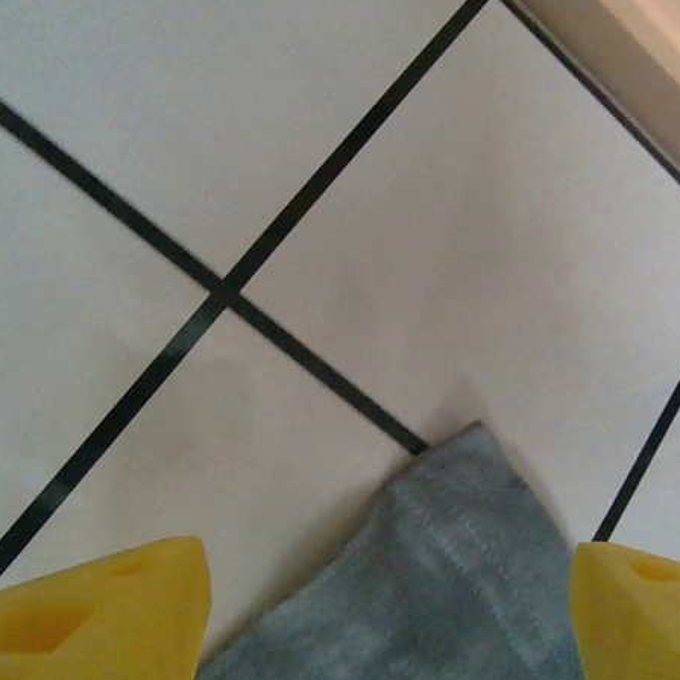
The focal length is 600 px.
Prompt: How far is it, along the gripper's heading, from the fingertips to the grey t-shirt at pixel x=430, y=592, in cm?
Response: 2.0 centimetres

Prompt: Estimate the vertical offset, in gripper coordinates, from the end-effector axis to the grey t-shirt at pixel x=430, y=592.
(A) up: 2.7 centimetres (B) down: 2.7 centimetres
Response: B

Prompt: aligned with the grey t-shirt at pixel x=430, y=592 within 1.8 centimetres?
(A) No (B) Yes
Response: A

